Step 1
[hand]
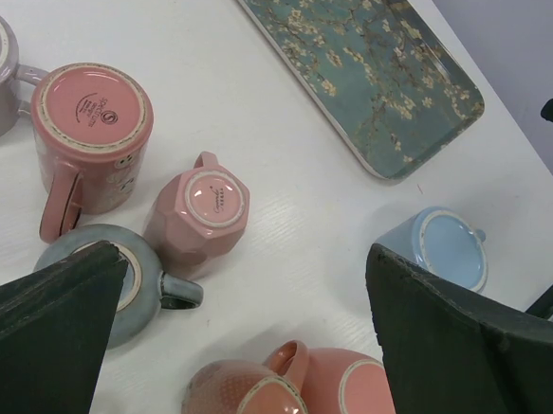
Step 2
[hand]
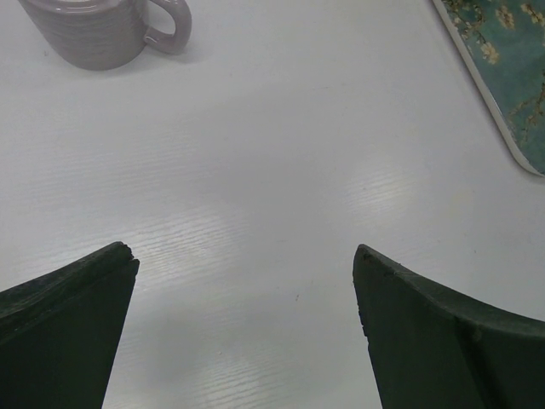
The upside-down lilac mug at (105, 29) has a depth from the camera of 27 centimeters.
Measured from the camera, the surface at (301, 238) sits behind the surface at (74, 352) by 24 centimeters.
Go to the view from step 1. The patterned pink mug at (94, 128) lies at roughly 29 centimeters from the camera.
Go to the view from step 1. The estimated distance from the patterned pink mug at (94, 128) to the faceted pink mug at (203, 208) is 10 centimeters.
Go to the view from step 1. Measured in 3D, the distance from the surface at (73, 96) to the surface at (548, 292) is 65 centimeters.
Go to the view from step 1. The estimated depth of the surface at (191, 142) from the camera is 45 centimeters.
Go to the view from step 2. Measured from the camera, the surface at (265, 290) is 32 centimeters away.
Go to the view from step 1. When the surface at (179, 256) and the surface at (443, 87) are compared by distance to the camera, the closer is the surface at (179, 256).
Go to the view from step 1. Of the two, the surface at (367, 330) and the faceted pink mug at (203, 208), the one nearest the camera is the faceted pink mug at (203, 208).
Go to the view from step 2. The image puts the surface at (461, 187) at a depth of 38 centimeters.
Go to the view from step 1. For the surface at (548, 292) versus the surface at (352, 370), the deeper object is the surface at (548, 292).
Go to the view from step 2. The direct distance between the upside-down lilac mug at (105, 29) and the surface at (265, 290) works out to 24 centimeters.
